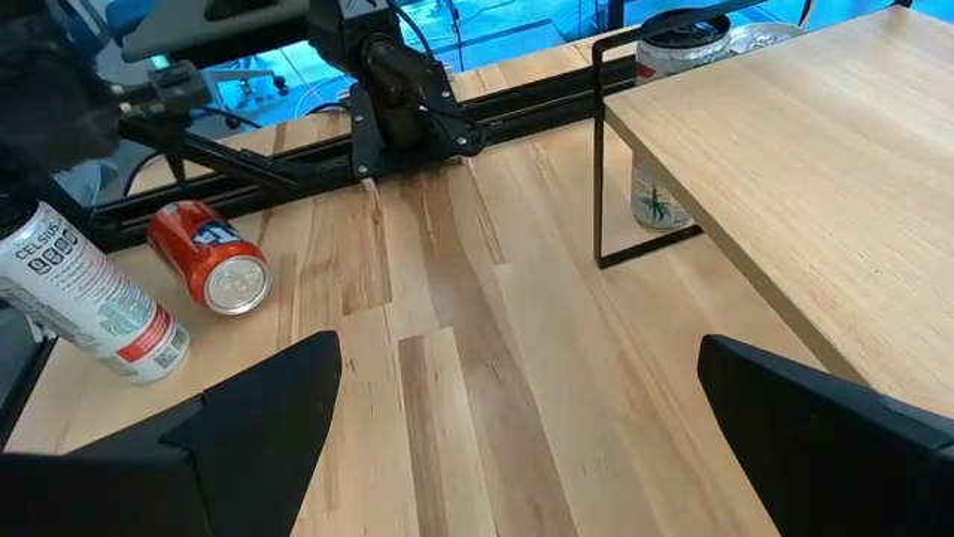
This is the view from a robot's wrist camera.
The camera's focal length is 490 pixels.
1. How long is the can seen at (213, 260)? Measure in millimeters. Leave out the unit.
123
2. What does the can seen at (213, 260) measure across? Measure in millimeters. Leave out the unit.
57
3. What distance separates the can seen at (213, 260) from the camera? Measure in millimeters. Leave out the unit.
384
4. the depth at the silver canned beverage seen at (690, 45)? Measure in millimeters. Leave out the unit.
294
